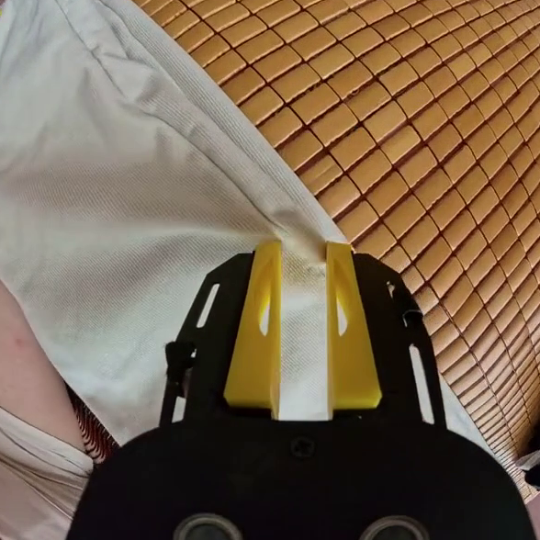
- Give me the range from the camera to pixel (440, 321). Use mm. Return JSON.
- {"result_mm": 189}
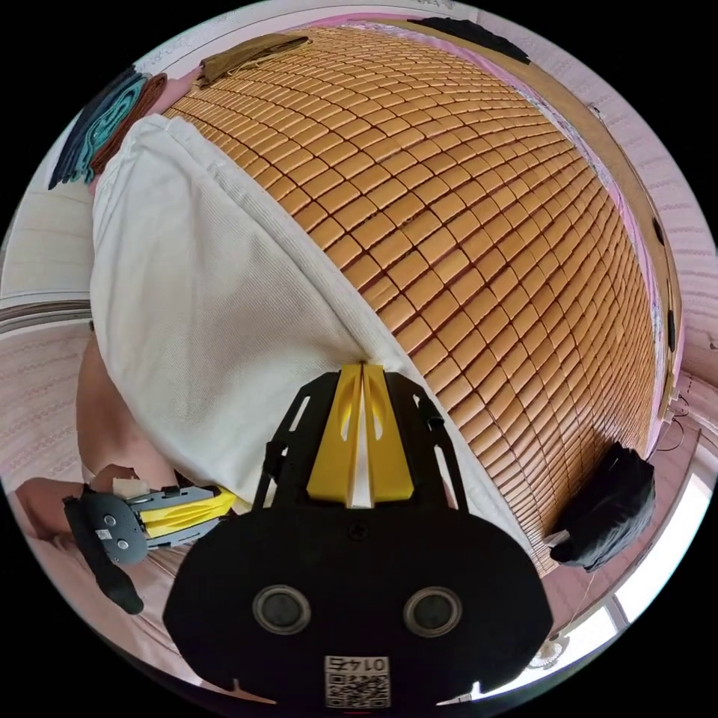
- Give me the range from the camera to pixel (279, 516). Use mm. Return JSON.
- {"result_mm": 46}
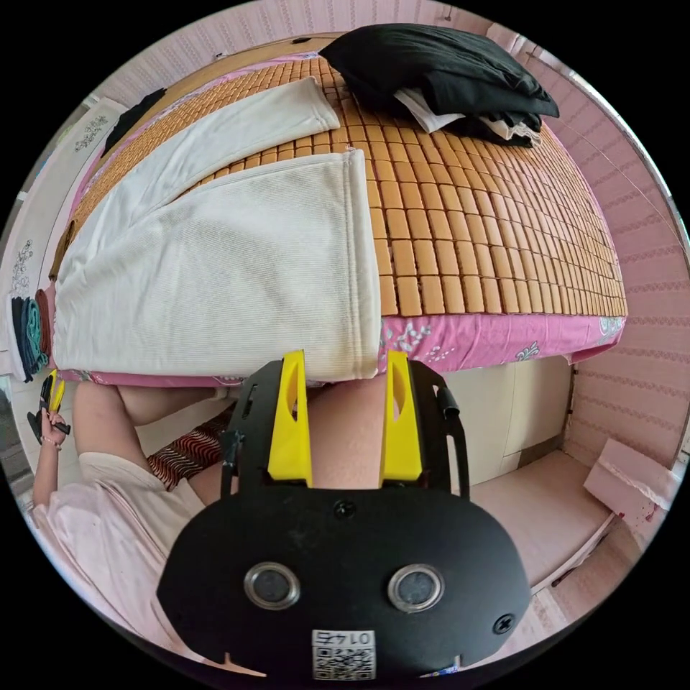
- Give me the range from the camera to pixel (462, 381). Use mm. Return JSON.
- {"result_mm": 750}
